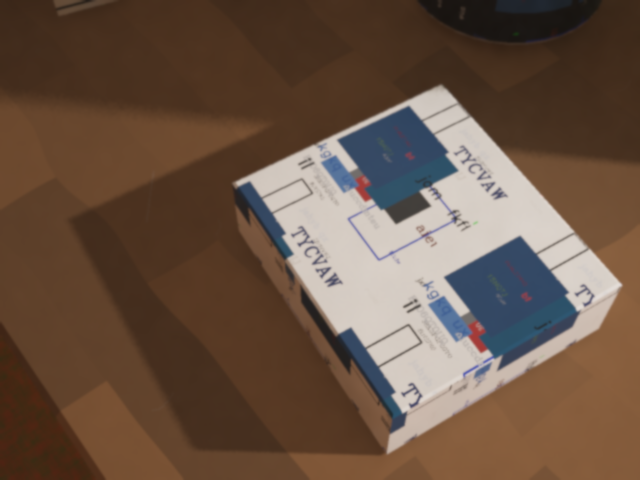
**Question:** The box located at [420, 263] — depth? Reply in plain English.
**Answer:** The box located at [420, 263] appears at a camera distance of 24.7 centimetres.

**Question:** the depth at pixel [473, 389]? Reply in plain English.
**Answer:** Looking through the camera, pixel [473, 389] is about 24.3 centimetres away.

**Question:** How far would I have to move to get from pixel [473, 389] to pixel [89, 204] in a straight line? Reply in plain English.
**Answer:** Measured in 3D, the distance from pixel [473, 389] to pixel [89, 204] is 13.3 centimetres.

**Question:** Range to pixel [89, 204]? Reply in plain English.
**Answer:** Looking through the camera, pixel [89, 204] is about 29.1 centimetres away.

